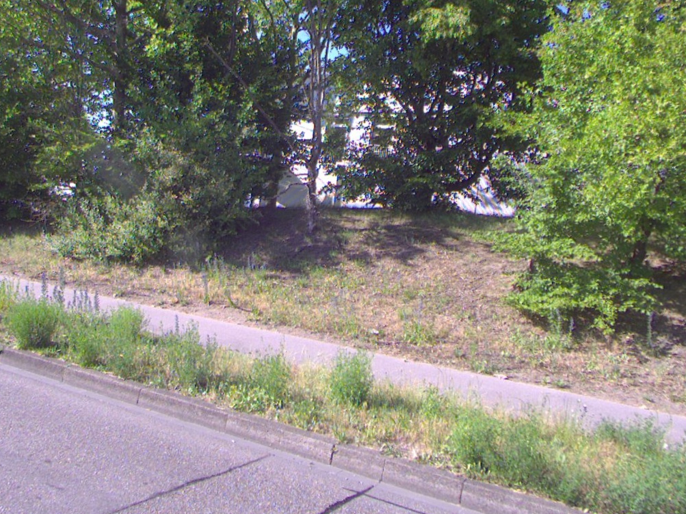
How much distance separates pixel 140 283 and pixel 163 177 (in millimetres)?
2556

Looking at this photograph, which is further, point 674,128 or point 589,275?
point 589,275

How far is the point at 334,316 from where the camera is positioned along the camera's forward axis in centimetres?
1088

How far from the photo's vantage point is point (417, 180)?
14762mm

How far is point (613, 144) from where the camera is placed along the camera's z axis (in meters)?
9.33

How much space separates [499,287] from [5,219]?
501 inches

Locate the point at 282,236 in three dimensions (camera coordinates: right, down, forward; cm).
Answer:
(-133, -41, 1449)

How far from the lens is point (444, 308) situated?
11206 millimetres

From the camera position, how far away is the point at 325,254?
44.2ft

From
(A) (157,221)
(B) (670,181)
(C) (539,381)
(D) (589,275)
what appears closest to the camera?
(C) (539,381)

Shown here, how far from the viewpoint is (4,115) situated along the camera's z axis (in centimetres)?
1642

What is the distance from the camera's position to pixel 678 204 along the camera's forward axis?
9.79 metres

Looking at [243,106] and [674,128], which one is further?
[243,106]

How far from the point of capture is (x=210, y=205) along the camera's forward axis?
45.2ft

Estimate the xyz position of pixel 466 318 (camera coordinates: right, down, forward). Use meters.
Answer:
(1.89, 0.92, 10.80)

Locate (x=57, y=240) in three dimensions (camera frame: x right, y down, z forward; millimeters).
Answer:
(-6454, -356, 14619)

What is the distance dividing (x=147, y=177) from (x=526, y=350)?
8.58 m

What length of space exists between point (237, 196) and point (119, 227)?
260 centimetres

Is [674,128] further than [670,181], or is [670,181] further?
[670,181]

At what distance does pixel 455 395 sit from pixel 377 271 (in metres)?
6.19

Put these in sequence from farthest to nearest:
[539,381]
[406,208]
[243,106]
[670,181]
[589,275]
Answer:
[243,106] > [406,208] > [589,275] > [670,181] > [539,381]

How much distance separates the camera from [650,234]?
11.3 metres

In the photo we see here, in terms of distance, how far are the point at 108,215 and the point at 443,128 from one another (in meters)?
8.15
